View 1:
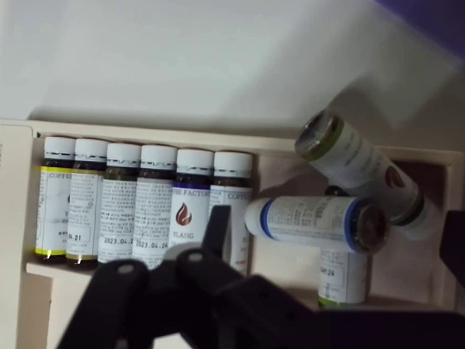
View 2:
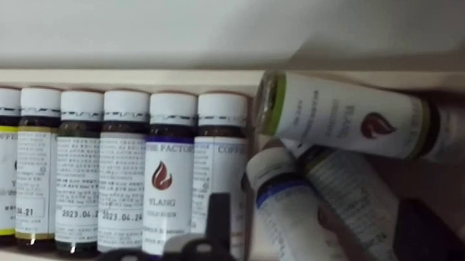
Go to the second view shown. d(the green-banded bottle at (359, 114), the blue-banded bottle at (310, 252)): 0.051 meters
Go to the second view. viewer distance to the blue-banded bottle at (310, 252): 0.161 meters
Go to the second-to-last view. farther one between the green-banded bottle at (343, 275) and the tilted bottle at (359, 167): the green-banded bottle
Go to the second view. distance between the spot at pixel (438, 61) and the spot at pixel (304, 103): 0.068 meters
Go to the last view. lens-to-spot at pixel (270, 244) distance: 0.186 meters
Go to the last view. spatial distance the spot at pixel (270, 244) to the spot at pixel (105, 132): 0.088 meters
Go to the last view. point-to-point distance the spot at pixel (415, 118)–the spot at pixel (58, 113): 0.161 meters
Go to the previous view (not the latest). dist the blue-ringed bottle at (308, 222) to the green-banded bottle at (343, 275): 0.039 meters
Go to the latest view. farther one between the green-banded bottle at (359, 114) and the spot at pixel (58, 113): the spot at pixel (58, 113)
